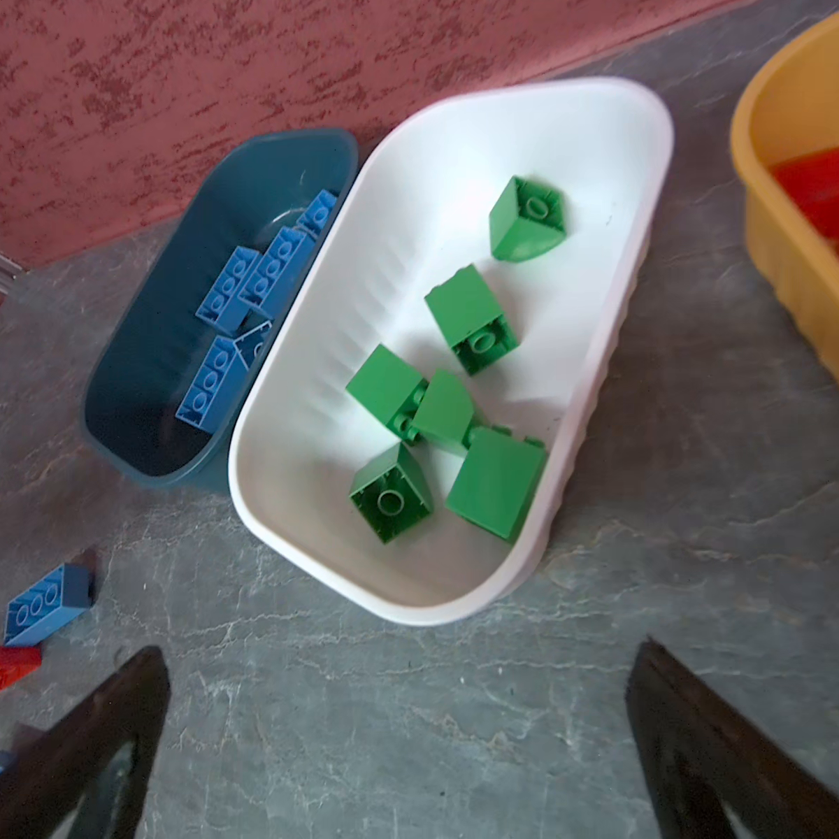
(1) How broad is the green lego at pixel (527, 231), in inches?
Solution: Roughly 1.6 inches.
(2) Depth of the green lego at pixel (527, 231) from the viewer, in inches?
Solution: Roughly 10.2 inches.
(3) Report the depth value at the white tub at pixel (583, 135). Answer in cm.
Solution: Roughly 24.0 centimetres.
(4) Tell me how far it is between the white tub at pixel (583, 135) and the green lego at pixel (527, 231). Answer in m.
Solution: Roughly 0.049 metres.
